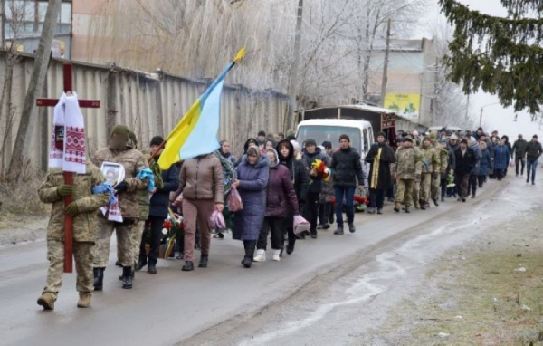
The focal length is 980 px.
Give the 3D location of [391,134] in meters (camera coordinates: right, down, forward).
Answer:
(3.70, -1.19, 30.16)

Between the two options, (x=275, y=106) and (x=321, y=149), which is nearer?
(x=321, y=149)

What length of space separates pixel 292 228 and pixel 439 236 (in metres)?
5.01

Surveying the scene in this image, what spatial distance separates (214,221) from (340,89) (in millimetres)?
30169

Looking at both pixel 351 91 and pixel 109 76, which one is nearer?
pixel 109 76

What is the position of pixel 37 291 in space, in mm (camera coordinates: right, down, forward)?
(-2603, 1314, 10867)

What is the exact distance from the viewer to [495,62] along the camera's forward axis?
627 inches

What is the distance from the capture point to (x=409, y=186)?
2505cm

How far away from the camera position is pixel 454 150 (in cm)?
2878

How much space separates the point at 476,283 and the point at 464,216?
11351 millimetres

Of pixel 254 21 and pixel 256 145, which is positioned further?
pixel 254 21

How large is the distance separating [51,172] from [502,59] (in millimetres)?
8786

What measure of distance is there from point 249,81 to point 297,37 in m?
2.57

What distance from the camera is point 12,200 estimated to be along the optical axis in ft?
61.4

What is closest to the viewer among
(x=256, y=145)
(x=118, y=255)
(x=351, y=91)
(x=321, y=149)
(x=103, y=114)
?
(x=118, y=255)

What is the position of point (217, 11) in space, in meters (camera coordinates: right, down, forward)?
(-1.81, -5.44, 32.88)

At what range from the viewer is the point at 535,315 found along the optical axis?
34.5 ft

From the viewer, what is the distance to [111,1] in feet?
109

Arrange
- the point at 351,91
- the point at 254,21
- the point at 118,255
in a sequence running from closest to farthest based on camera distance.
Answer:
1. the point at 118,255
2. the point at 254,21
3. the point at 351,91

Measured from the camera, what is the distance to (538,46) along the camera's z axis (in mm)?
15594

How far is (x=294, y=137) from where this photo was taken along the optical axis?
2164 centimetres

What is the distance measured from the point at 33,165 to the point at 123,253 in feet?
34.2

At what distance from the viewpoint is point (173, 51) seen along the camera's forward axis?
106 feet
